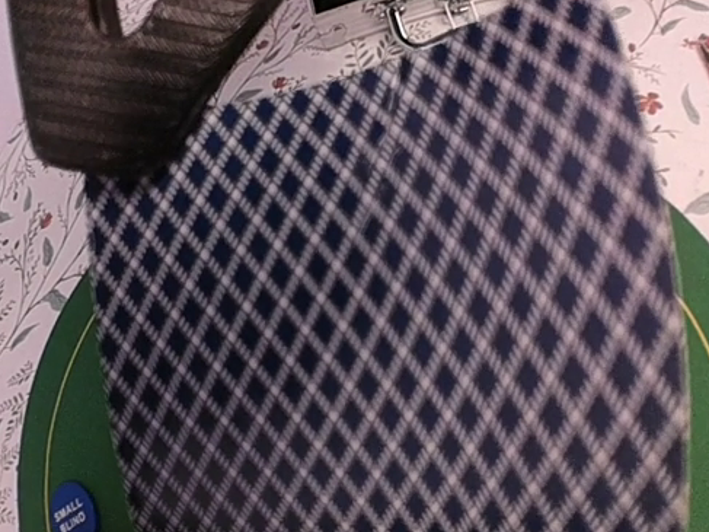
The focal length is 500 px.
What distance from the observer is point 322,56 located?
346 millimetres

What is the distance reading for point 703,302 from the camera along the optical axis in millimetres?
209

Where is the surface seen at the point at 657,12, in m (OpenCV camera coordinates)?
(0.219, -0.180, 0.279)

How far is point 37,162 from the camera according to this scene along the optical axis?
0.42 meters

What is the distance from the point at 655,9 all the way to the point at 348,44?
0.23 meters

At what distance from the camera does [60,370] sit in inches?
12.22

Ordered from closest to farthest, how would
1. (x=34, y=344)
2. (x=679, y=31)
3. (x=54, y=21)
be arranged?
(x=54, y=21), (x=679, y=31), (x=34, y=344)

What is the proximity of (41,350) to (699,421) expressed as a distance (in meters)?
0.43

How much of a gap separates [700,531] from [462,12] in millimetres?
350

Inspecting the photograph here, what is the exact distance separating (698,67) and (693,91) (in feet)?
0.08

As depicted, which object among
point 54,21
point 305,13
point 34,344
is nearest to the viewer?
point 54,21

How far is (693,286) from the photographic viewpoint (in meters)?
0.21

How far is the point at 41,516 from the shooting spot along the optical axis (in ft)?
0.89

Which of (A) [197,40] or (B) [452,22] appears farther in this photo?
(B) [452,22]

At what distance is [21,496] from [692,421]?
42.8 centimetres

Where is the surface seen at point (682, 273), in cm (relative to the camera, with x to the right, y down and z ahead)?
(16.9, 0.4, 21.8)

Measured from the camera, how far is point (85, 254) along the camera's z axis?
0.35 m

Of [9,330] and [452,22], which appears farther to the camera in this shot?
[9,330]

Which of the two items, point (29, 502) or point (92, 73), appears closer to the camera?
point (92, 73)

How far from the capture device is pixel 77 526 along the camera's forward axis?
25.7cm

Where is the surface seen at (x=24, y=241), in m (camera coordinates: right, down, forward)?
(-0.298, -0.022, 0.379)

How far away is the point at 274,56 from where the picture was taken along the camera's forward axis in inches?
14.27

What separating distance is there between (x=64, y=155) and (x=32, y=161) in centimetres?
48.6
